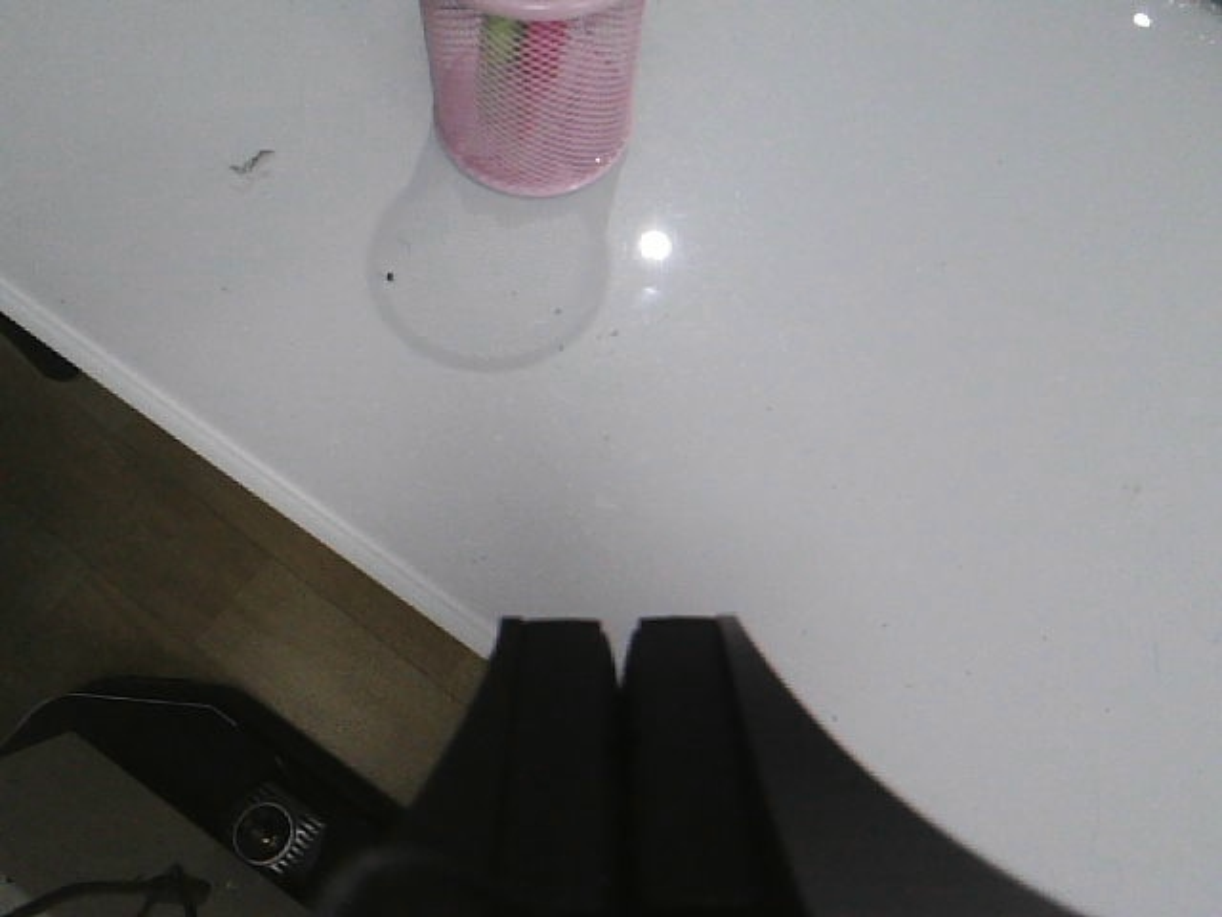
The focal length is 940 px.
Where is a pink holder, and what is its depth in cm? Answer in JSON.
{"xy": [531, 75], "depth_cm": 31.7}
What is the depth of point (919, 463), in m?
0.350
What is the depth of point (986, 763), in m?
0.314
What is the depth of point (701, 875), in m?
0.077
